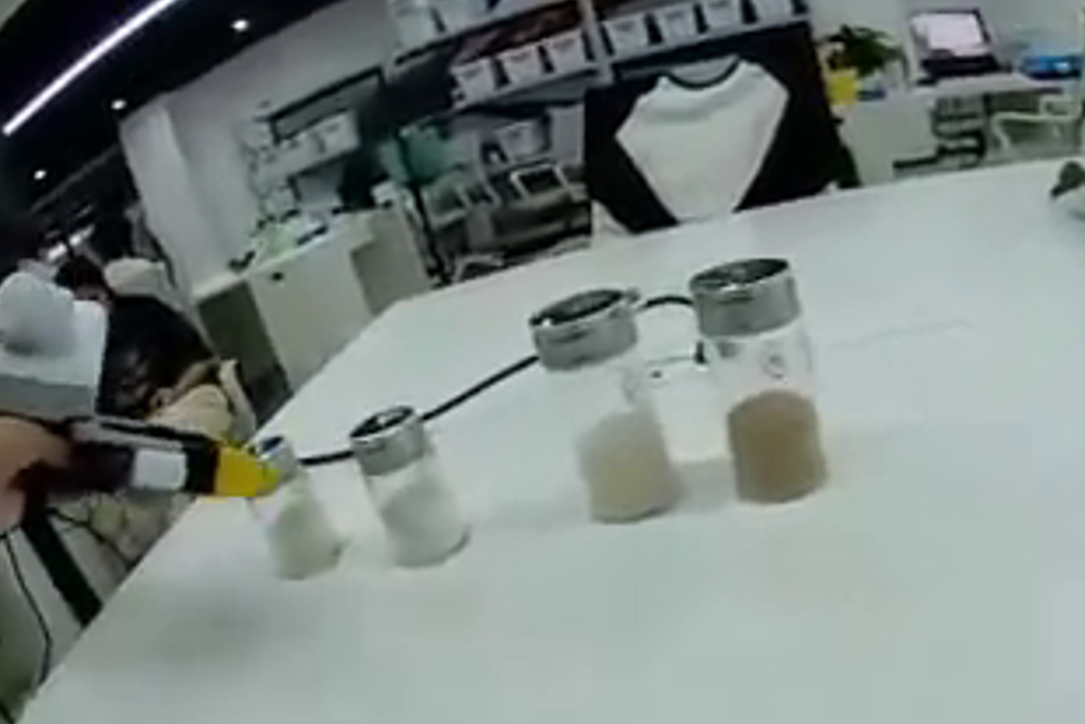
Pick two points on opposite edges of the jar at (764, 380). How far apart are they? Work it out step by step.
True size ≈ 4.6 cm
Endpoints: (724, 391), (809, 370)
Size in the image = √((809 - 724)² + (391 - 370)²) = 88 px
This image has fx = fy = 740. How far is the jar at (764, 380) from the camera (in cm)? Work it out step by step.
Depth = focal length × true size / size in the image = 740 × 4.6 / 88 = 38.7 cm
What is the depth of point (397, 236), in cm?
396.6
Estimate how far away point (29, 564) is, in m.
1.480
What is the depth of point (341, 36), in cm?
449.4
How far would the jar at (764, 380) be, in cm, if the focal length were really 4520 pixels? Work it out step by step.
Depth = focal length × true size / size in the image = 4520 × 4.6 / 88 = 236.3 cm
